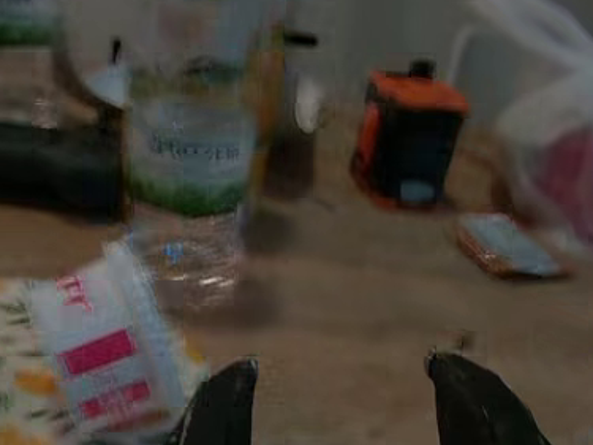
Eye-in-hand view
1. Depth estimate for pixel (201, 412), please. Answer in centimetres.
Around 8.3 centimetres
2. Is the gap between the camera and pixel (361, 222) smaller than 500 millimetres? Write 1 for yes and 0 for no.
1
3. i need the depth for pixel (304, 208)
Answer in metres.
Around 0.403 metres
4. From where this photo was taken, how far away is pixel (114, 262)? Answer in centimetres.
Around 19.6 centimetres
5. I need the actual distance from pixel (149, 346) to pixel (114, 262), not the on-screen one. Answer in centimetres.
Around 3.0 centimetres
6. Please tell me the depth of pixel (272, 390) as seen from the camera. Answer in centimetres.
Around 24.7 centimetres
